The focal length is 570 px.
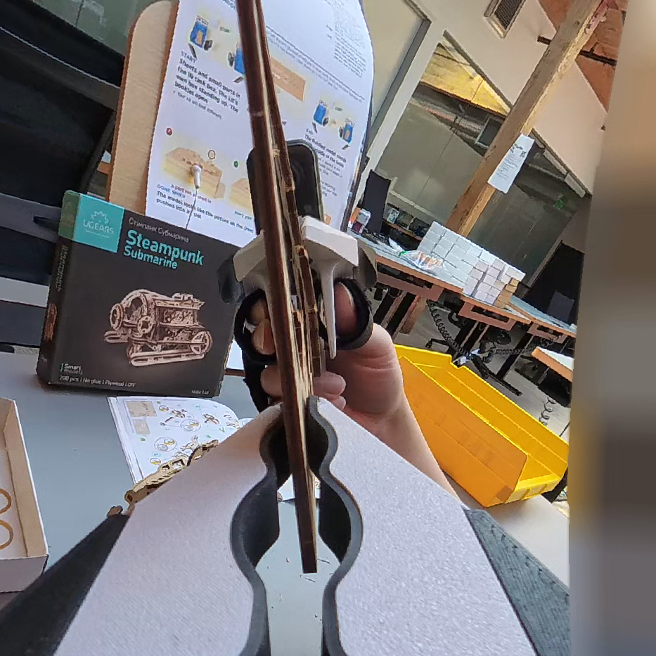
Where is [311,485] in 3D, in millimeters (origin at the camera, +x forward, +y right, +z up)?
(118, -4, -35)

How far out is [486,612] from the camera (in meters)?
0.071

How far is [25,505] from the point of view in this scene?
36.2 cm

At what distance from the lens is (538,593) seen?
0.245ft

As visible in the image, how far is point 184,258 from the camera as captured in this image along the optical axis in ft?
1.940

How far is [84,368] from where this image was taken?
21.27 inches

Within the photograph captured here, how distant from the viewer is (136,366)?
57.8cm

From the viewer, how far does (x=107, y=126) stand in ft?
4.620

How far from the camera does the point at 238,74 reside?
0.675 meters

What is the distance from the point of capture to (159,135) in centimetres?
62.2
